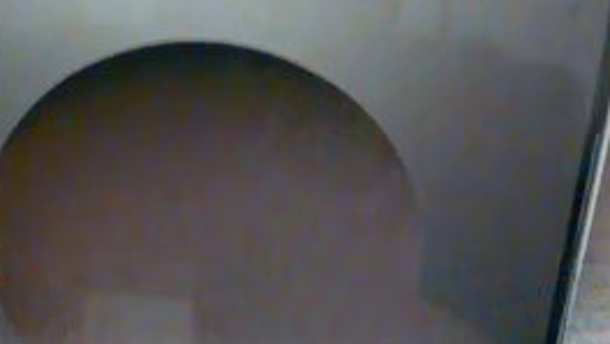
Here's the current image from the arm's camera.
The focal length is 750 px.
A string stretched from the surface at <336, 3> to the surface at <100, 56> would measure 2.3 centimeters.
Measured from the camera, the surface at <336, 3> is 7.0 centimeters away.
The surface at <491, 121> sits 7.8 centimeters from the camera.
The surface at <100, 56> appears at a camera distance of 7.0 centimeters.
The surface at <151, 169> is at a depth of 7.7 centimeters.
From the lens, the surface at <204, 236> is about 8.1 centimeters away.
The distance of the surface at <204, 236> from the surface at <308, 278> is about 1.2 centimeters.
